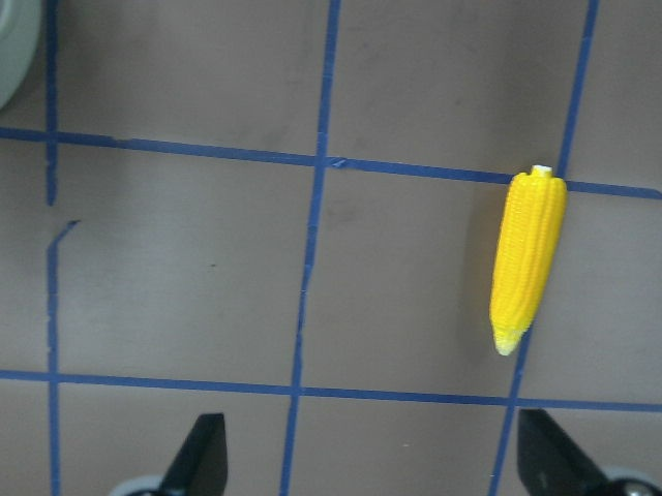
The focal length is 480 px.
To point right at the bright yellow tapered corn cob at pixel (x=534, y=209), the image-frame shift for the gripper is up.
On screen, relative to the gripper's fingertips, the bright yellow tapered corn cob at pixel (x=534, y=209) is higher.
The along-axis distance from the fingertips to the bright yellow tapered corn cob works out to 28.1 cm.
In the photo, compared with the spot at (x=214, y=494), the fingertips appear higher.
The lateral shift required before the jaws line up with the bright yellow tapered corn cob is 16.6 cm to the right.
